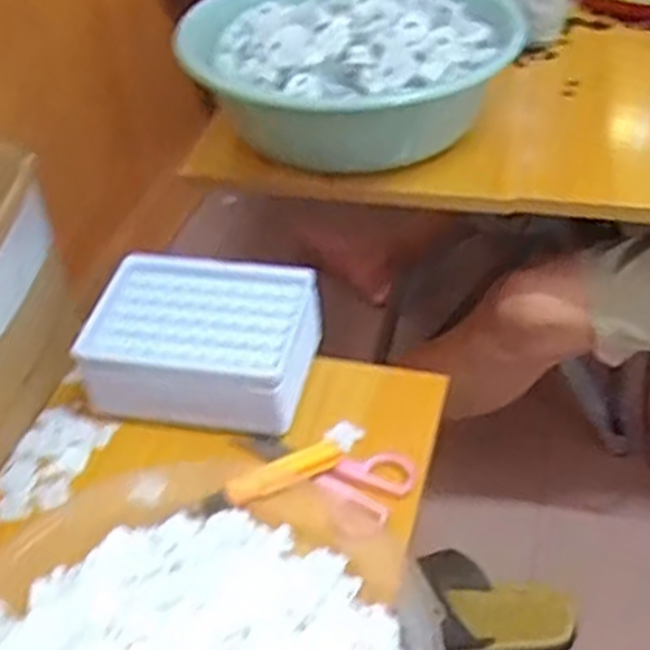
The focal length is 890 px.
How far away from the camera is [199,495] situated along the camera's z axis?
1.674 feet

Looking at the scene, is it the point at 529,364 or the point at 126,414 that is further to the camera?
the point at 529,364

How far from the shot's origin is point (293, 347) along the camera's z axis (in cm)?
54.9

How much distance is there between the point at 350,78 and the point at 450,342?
0.935 feet

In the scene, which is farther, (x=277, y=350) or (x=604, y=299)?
(x=604, y=299)

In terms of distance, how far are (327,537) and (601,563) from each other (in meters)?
0.64

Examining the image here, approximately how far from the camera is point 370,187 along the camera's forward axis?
0.75 m

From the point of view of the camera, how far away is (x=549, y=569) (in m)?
1.00

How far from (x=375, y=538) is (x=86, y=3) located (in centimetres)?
91.2

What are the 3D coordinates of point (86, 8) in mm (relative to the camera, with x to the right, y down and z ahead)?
(-306, -405, 1153)

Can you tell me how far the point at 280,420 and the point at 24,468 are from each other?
6.22 inches

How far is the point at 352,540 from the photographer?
1.595 feet

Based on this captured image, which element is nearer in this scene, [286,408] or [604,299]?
[286,408]

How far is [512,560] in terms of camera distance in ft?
3.29

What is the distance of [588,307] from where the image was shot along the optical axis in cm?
82.5

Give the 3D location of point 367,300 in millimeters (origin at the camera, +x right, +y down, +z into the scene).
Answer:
(68, -38, 1397)

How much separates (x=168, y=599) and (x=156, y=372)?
14.4 cm

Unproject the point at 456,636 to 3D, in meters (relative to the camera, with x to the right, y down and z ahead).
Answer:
(0.140, 0.333, 0.935)

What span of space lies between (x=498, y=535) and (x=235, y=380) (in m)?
0.60

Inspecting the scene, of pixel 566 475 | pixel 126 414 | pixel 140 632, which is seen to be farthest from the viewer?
pixel 566 475

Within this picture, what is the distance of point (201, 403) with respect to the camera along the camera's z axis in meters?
0.54

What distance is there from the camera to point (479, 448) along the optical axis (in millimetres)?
1180

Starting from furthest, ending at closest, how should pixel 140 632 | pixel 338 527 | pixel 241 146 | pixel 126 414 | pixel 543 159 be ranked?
pixel 543 159 > pixel 241 146 > pixel 126 414 > pixel 338 527 > pixel 140 632
